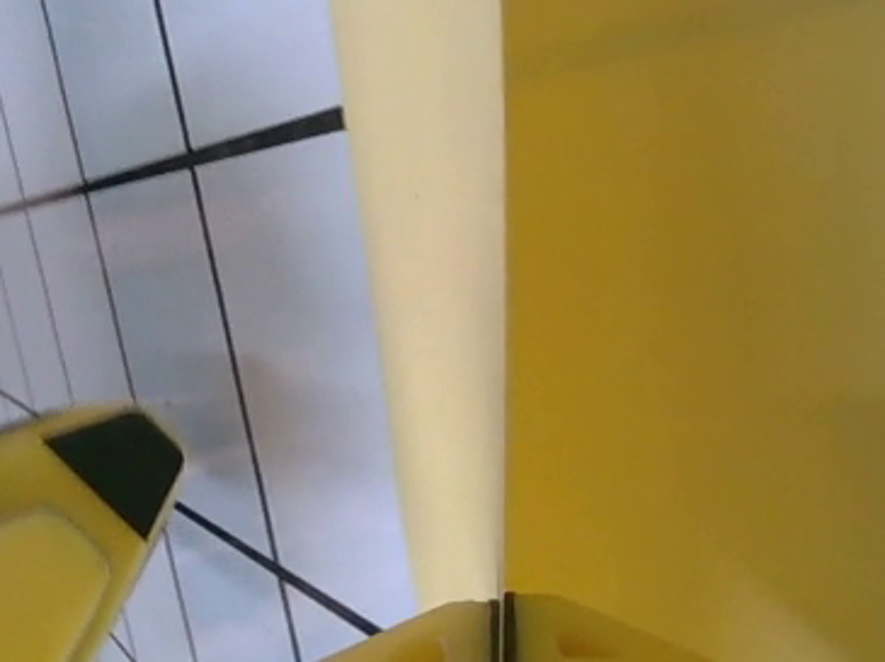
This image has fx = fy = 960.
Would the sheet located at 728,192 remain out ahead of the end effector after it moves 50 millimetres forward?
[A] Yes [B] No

[B]

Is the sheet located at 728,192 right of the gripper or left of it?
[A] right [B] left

[A]

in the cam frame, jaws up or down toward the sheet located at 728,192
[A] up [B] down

[A]

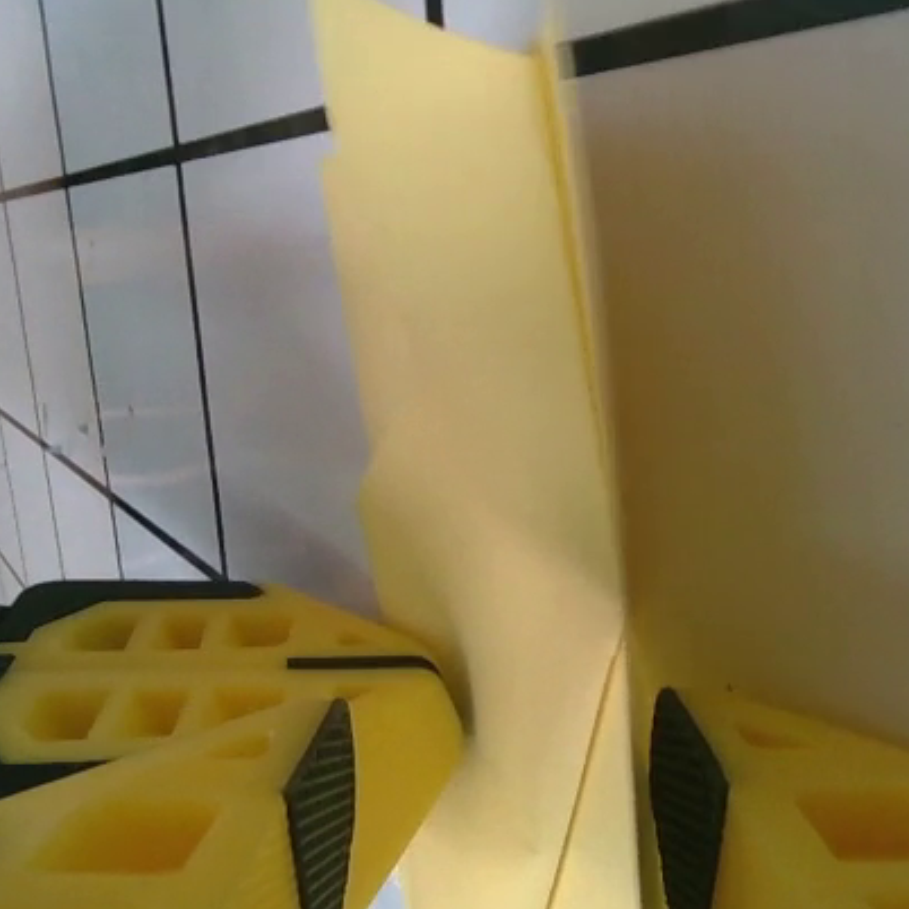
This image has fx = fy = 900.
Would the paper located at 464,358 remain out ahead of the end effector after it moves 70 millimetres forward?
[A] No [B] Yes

[A]

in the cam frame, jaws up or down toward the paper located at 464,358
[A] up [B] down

[A]

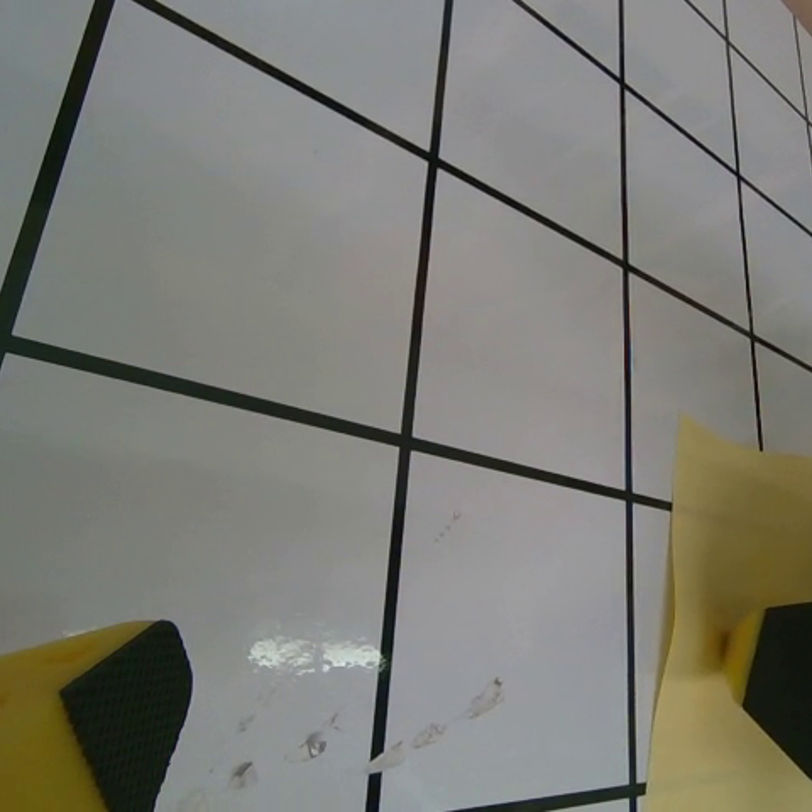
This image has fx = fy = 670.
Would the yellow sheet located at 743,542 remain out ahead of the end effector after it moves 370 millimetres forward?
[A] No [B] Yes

[A]

